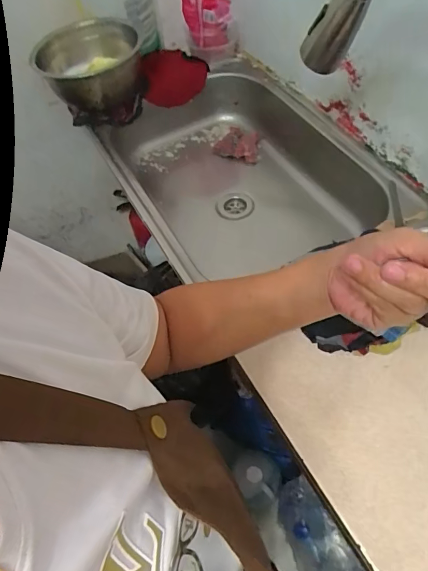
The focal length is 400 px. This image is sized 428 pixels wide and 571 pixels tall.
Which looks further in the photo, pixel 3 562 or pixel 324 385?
pixel 324 385

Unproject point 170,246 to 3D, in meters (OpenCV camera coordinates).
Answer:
(-0.067, -0.059, 0.622)

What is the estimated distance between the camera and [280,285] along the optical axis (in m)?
0.367

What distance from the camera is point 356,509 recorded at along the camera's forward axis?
16.94 inches

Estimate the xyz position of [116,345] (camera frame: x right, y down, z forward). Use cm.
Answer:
(-6.7, 4.1, 27.8)

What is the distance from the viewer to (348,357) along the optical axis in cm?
51.4

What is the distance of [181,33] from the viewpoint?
85.6 centimetres

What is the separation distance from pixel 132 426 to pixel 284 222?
0.627 meters

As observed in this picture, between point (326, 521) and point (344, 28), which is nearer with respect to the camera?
point (344, 28)

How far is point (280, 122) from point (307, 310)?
0.611 meters

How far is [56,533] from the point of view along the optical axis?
178 millimetres

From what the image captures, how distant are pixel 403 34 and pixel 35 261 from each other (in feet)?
1.943

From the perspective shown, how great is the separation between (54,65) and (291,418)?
72.0 centimetres

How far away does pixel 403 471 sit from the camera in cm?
44.6

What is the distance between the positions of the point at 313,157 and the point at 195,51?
0.346 metres

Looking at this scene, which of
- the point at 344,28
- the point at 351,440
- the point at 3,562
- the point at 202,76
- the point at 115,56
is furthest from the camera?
the point at 202,76

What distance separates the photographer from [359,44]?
619 millimetres

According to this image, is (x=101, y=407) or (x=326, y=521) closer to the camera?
(x=101, y=407)

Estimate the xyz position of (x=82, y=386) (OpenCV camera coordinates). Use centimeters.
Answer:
(-7.3, 5.6, 22.5)

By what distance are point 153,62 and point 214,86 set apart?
141mm

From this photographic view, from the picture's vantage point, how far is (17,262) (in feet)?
0.753

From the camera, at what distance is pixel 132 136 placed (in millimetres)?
870

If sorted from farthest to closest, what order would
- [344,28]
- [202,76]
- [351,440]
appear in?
[202,76]
[351,440]
[344,28]
